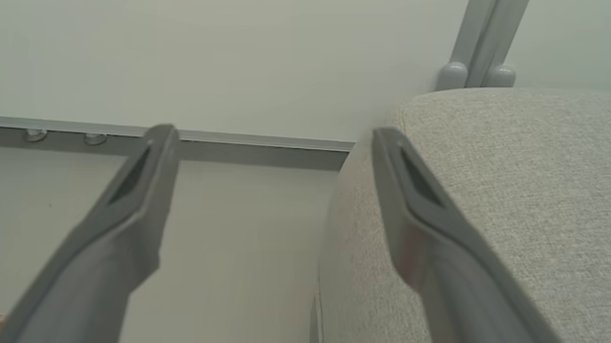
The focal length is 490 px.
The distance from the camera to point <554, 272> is 283mm.
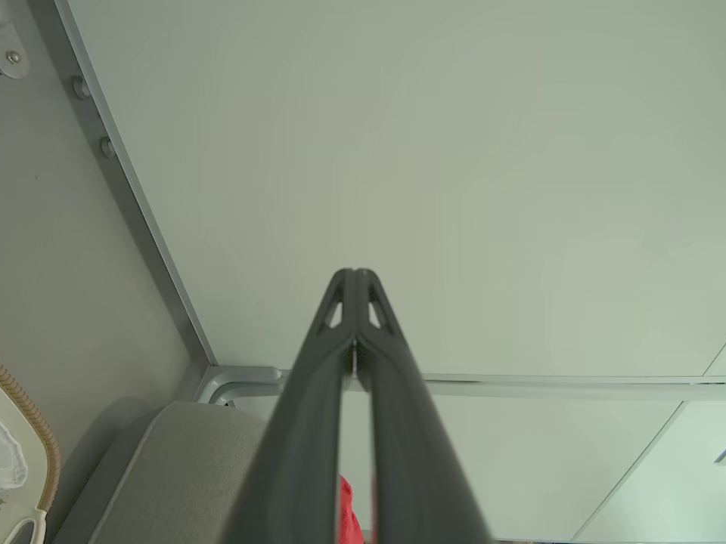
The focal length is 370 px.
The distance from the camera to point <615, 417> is 882mm.
